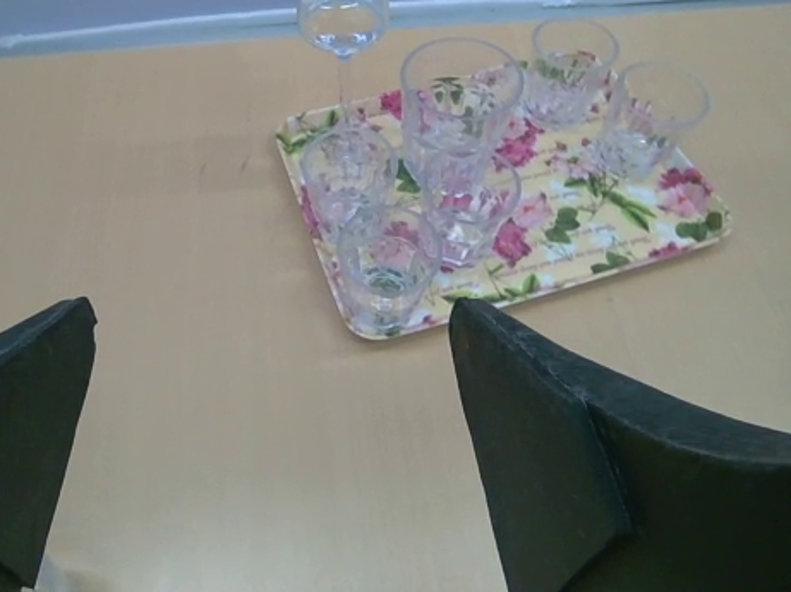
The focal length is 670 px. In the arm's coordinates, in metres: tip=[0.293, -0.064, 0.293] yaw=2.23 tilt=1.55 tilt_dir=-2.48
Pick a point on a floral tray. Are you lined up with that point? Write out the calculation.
Floral tray: pixel (585, 227)
Going straight down, the gripper lands at: (309, 578)
Gap right in the picture ~ 0.207 m
Gap up in the picture ~ 0.230 m
Picture right, in the arm's axes = (cos(yaw), sin(yaw)) = (cos(2.23), sin(2.23)) = (-0.612, 0.790)
Picture up, in the arm's axes = (-sin(yaw), cos(yaw)) = (-0.790, -0.612)
Move = gap right * picture right + gap up * picture up = 0.207 * (-0.612, 0.790) + 0.230 * (-0.790, -0.612) = (-0.308, 0.023) m
Goal = tip + move = (0.293, -0.064) + (-0.308, 0.023) = (-0.015, -0.041) m
Length of the move = sqrt((-0.308)**2 + 0.023**2) = 0.309 m
Lined up (within 0.02 m)? 0.309 >= 0.02, so no
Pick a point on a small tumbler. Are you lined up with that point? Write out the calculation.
Small tumbler: pixel (390, 249)
Going straight down, the gripper lands at: (309, 578)
Gap right in the picture ~ 0.062 m
Gap up in the picture ~ 0.215 m
Picture right, in the arm's axes = (cos(yaw), sin(yaw)) = (cos(2.23), sin(2.23)) = (-0.612, 0.790)
Picture up, in the arm's axes = (-sin(yaw), cos(yaw)) = (-0.790, -0.612)
Move = gap right * picture right + gap up * picture up = 0.062 * (-0.612, 0.790) + 0.215 * (-0.790, -0.612) = (-0.208, -0.083) m
Goal = tip + move = (0.293, -0.064) + (-0.208, -0.083) = (0.085, -0.147) m
Length of the move = sqrt((-0.208)**2 + (-0.083)**2) = 0.224 m
Lined up (within 0.02 m)? 0.224 >= 0.02, so no
